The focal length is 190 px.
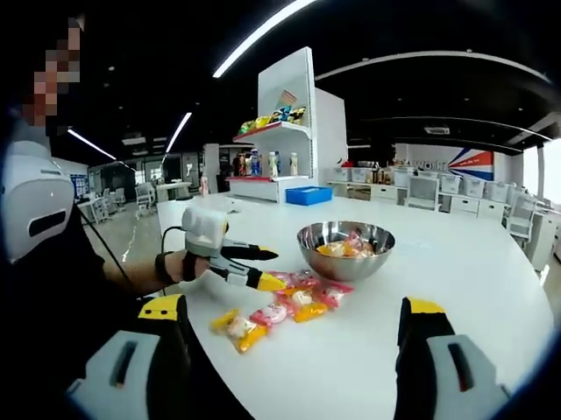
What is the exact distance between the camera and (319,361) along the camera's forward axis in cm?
17.0

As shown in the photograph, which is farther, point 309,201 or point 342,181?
point 342,181

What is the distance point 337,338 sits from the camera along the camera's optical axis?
0.678 ft

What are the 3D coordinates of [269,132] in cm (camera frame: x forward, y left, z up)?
(127.1, 14.3, 57.6)

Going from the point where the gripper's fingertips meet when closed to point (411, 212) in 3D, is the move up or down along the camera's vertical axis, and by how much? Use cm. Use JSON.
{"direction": "up", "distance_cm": 4.7}

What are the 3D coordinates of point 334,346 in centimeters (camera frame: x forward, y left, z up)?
(19.2, -6.0, -18.2)

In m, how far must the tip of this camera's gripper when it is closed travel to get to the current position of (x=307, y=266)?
0.300

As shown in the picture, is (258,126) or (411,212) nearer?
(411,212)

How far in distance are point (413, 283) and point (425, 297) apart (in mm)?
54

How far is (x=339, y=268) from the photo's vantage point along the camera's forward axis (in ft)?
0.921

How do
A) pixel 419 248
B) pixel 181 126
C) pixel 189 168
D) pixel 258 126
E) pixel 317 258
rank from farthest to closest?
pixel 189 168
pixel 181 126
pixel 258 126
pixel 419 248
pixel 317 258

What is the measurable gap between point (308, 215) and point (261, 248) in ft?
1.650

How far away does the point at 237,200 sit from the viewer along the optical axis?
54.20 inches

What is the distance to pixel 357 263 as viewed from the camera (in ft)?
0.880

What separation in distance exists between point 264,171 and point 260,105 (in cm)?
83.6

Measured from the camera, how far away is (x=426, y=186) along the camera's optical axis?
1.807 metres

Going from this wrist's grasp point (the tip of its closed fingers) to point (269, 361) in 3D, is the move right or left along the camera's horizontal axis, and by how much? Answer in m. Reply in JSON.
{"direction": "left", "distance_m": 0.036}

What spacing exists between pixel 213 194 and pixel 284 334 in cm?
177.2

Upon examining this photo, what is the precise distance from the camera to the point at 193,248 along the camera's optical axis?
0.266m

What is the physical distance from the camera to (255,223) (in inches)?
30.38

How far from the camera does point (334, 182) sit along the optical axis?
9.928 ft

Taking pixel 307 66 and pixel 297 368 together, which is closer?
pixel 297 368

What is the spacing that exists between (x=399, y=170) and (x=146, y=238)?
4187 millimetres

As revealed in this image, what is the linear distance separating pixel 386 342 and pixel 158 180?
7.033 meters

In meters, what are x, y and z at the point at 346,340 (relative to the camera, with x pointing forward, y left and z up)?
(0.199, -0.079, -0.179)

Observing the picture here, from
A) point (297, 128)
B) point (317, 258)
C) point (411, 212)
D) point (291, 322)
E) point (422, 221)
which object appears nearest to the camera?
point (291, 322)

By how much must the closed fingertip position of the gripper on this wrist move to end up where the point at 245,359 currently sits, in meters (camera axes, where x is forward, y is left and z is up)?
(0.047, 0.066, -0.135)
